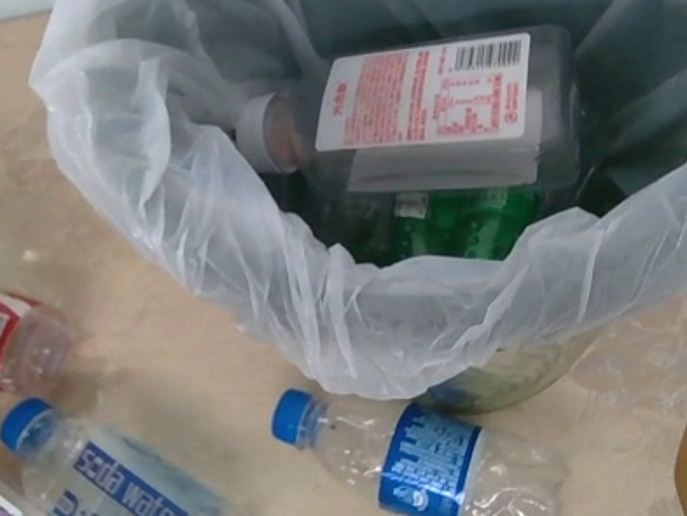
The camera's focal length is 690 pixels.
Operator: Are my fingertips within 10 cm of the green bottle at 448,212?
Robot: no
Operator: Say the depth of the barcode-labelled bottle at 425,104. Roughly is fine.
Robot: 29 cm
Operator: Operator check: the barcode-labelled bottle at 425,104 left or right of TCP?
Robot: right
